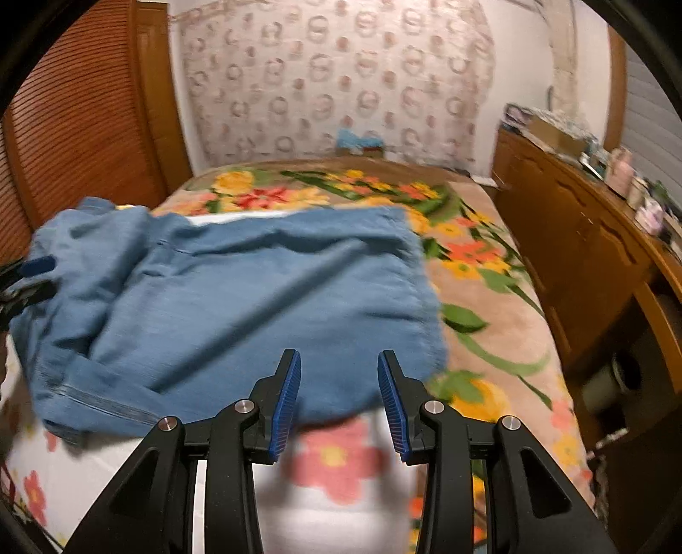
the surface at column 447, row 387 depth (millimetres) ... 414
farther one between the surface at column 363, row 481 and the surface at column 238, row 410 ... surface at column 363, row 481
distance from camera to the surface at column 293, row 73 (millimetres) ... 1342
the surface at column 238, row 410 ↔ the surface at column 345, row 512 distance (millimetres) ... 89
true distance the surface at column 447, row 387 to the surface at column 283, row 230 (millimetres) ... 371
